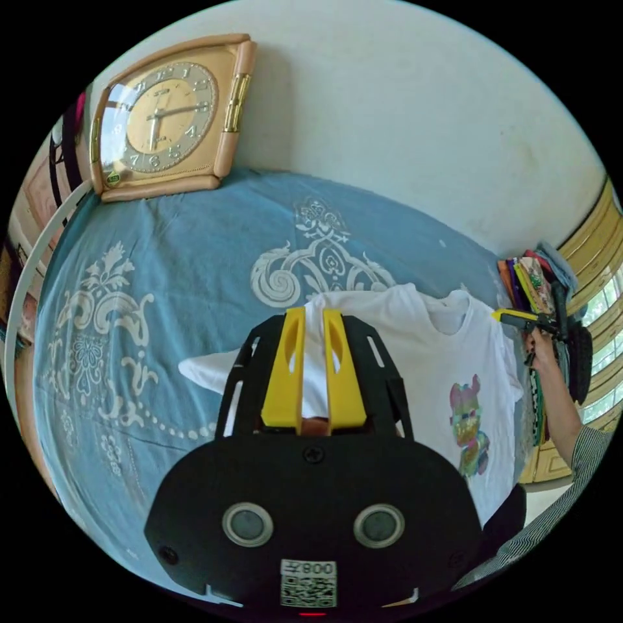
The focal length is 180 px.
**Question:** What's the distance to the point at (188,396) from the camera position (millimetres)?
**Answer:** About 226 millimetres from the camera.

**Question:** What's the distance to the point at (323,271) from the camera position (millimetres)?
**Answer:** About 388 millimetres from the camera.

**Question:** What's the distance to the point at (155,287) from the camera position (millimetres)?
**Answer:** About 270 millimetres from the camera.

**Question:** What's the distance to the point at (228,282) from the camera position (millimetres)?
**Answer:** About 318 millimetres from the camera.

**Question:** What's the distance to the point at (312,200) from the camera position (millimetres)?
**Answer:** About 488 millimetres from the camera.

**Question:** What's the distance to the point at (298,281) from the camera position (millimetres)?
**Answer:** About 360 millimetres from the camera.

